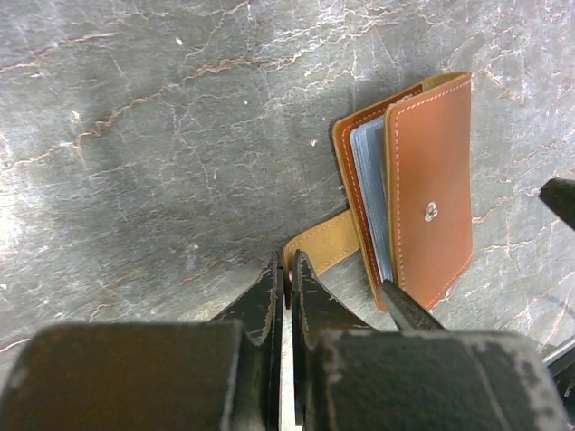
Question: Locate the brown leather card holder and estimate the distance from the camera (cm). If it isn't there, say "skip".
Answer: (428,179), 15.0 cm

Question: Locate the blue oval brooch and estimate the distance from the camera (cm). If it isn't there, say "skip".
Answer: skip

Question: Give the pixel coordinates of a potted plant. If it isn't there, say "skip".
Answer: skip

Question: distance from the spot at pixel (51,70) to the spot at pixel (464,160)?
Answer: 17.1 cm.

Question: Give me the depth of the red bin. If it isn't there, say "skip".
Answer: skip

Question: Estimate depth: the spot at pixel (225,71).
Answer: 12.4 cm.

